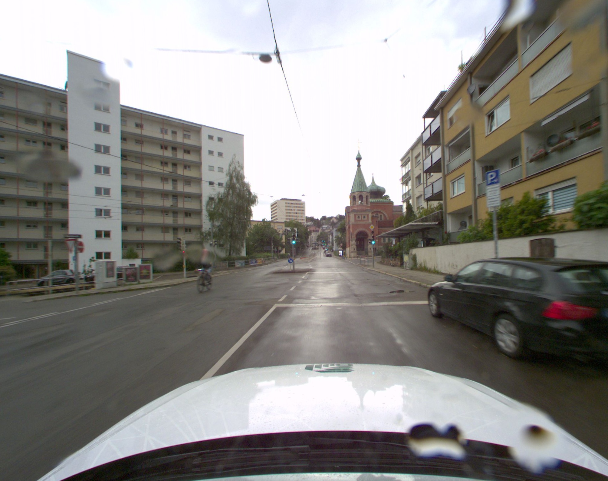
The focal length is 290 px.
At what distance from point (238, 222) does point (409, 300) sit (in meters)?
43.0

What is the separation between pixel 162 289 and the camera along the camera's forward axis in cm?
1494

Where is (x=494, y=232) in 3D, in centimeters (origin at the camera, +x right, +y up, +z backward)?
(831, 33, -1222)

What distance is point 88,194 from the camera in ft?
129

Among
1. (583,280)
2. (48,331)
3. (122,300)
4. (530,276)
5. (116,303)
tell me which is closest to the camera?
(583,280)

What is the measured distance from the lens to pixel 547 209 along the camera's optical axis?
35.7 ft

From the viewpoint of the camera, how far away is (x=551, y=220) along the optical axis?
34.6 ft

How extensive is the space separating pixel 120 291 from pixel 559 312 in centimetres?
1699

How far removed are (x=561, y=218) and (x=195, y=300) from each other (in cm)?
1409

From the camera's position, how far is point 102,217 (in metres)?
40.2

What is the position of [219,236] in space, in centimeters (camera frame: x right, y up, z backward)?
(-1301, 60, -4717)

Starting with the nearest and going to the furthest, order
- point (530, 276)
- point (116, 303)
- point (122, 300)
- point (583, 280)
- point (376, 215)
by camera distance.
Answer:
point (583, 280), point (530, 276), point (116, 303), point (122, 300), point (376, 215)

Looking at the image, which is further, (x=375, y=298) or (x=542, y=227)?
(x=542, y=227)

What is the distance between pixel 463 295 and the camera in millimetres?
5237

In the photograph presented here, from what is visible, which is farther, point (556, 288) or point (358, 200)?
point (358, 200)

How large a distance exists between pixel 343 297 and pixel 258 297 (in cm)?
290

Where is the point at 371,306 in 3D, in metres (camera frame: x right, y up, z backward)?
(1.89, -1.80, -7.92)

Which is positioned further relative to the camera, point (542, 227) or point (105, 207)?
point (105, 207)

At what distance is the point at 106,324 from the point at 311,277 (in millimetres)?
12180

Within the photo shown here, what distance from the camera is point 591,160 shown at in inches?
422

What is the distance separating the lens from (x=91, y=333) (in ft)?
19.9

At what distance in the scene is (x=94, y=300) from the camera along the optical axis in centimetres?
1173

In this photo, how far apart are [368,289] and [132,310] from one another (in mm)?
8107
